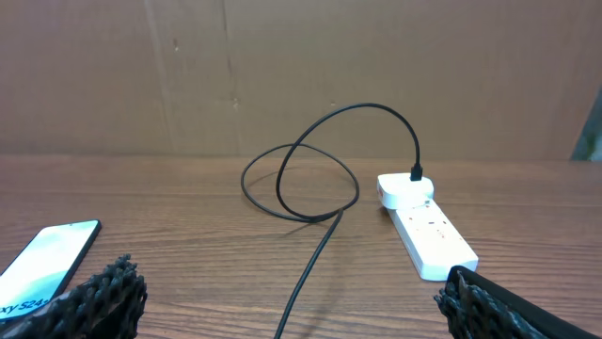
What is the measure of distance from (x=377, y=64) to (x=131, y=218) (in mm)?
482

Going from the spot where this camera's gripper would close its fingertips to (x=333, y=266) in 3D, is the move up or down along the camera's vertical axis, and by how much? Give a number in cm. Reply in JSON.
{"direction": "down", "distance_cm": 7.9}

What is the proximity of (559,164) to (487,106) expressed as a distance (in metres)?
0.180

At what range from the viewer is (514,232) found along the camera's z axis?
0.399 m

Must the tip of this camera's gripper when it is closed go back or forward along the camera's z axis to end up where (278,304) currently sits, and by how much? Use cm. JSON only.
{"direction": "forward", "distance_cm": 21.1}

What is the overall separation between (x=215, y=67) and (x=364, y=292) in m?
0.471

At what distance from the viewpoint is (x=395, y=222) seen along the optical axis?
0.414 metres

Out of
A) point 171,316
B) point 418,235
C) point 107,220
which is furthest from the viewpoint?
point 107,220

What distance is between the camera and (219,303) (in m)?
0.309

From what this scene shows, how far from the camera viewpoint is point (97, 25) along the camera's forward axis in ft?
1.857

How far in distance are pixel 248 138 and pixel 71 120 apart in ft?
1.290

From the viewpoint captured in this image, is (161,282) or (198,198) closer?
(161,282)

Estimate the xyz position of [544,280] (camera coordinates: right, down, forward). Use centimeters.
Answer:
(26.5, 12.1, 32.6)

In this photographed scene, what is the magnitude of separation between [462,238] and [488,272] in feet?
0.142

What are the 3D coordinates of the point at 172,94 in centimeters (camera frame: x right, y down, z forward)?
(-25.2, -14.7, 61.0)

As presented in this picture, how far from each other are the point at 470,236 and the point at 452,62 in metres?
0.316

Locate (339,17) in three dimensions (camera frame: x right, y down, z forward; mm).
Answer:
(70, -259, 523)

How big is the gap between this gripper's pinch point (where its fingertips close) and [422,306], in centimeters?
26.0

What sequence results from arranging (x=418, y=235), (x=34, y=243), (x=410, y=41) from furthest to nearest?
1. (x=410, y=41)
2. (x=34, y=243)
3. (x=418, y=235)

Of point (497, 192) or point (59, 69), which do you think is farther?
point (59, 69)

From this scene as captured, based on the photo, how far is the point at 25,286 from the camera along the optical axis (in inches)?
12.72

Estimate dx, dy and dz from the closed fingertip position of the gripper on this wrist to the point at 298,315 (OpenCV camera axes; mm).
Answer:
(0, 108, 200)

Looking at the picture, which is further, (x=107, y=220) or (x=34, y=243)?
(x=107, y=220)

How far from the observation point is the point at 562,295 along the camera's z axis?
30.8 centimetres

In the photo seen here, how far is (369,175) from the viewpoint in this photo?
557mm

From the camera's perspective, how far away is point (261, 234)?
409mm

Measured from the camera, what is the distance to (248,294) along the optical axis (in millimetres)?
319
